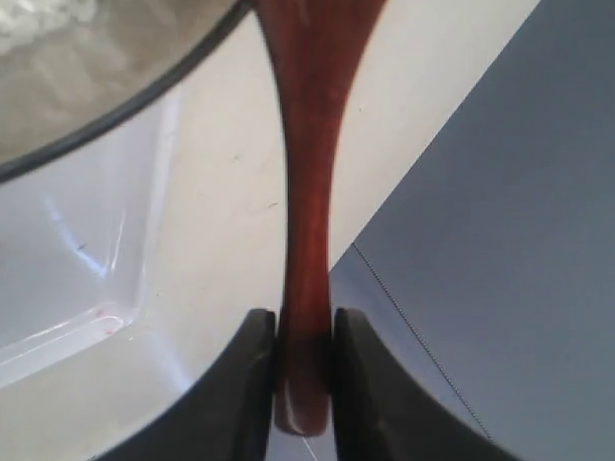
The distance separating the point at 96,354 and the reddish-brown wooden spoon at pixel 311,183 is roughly 32.3 centimeters.
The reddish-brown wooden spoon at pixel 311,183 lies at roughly 9.1 centimeters from the camera.
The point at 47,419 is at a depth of 40.9 centimeters.
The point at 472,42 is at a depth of 31.8 centimeters.
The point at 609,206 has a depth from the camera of 58.3 centimeters.
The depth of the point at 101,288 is 27.7 centimeters.
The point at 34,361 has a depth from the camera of 29.0 centimeters.
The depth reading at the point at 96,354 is 36.0 centimeters.
